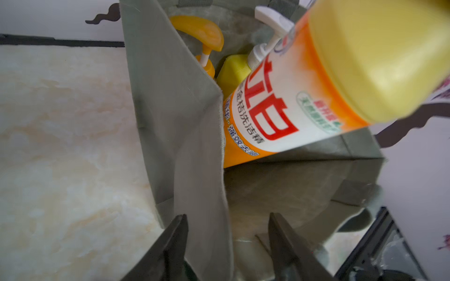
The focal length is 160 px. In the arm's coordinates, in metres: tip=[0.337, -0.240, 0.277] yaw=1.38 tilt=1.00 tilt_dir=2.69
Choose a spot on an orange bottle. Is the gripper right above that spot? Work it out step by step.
Orange bottle: at (280, 110)
Where the gripper would land: (177, 222)
Offset right in the image: about 0.012 m
Offset up in the image: about 0.051 m
Image right, in the arm's axes = (cos(yaw), sin(yaw)) = (cos(1.38), sin(1.38)) = (0.190, 0.982)
Image up, in the arm's axes = (-sin(yaw), cos(yaw)) = (-0.982, 0.190)
Move = offset right * image right + offset up * image up = 0.012 * (0.190, 0.982) + 0.051 * (-0.982, 0.190) = (-0.048, 0.021) m
Goal = tip + move = (0.337, -0.240) + (-0.048, 0.021) = (0.289, -0.219) m
Length of the move = sqrt((-0.048)^2 + 0.021^2) = 0.052 m
Lined up (within 0.02 m)? 0.052 >= 0.02, so no
